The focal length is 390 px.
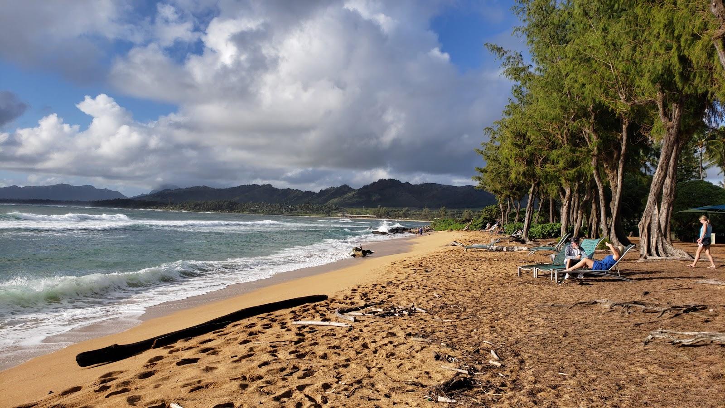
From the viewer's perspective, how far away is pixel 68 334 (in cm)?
646

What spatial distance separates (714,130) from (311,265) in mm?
15385

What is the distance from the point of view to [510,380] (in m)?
3.52

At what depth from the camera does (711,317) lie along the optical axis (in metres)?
5.27

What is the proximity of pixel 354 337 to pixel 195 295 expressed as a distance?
6.33m

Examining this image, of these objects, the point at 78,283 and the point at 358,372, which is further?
the point at 78,283

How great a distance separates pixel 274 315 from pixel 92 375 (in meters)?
2.73

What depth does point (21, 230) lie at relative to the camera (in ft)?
95.8

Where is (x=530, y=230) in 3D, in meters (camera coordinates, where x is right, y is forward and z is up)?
(11.36, 26.12, -1.76)

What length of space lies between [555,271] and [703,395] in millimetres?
5955

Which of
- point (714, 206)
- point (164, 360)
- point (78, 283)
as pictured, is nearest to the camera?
point (164, 360)

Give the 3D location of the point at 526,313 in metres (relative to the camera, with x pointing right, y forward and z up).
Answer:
(2.52, 5.96, -1.68)

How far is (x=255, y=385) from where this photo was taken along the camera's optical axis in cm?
361

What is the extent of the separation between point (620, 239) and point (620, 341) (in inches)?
534

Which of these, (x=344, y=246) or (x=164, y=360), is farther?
(x=344, y=246)

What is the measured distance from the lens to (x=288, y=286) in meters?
10.8

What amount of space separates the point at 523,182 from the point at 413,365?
2340cm

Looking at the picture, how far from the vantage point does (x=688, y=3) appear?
28.7ft

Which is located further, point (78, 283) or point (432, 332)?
point (78, 283)

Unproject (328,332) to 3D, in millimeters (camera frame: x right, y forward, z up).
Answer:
(-467, 5359, -1779)

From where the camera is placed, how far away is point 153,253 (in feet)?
60.7

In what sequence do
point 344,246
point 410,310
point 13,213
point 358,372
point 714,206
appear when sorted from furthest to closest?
1. point 13,213
2. point 344,246
3. point 714,206
4. point 410,310
5. point 358,372

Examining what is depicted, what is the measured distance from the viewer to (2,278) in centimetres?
1129
